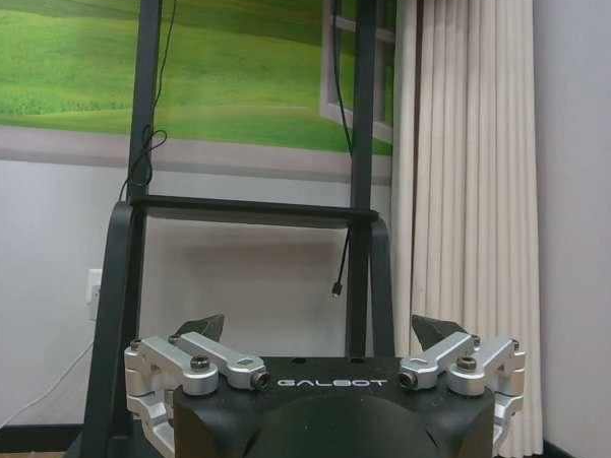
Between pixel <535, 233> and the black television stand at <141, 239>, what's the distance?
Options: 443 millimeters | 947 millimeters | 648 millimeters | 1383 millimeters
947 millimeters
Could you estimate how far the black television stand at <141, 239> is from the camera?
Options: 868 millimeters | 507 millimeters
868 millimeters
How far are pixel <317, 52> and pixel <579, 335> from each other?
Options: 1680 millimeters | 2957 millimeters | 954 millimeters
954 millimeters
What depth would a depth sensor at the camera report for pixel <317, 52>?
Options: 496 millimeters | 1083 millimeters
1083 millimeters
